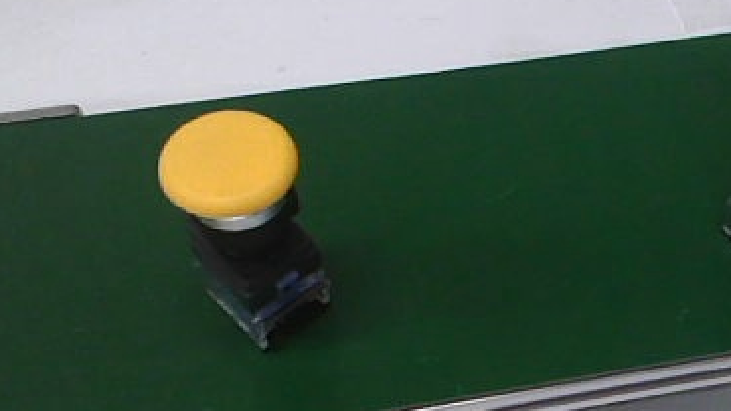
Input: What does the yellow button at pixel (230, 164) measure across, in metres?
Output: 0.037
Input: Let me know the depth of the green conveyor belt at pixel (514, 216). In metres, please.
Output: 0.357
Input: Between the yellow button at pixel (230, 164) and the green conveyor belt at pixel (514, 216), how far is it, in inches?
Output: 4.8
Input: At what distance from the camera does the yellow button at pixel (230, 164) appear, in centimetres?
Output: 26.6
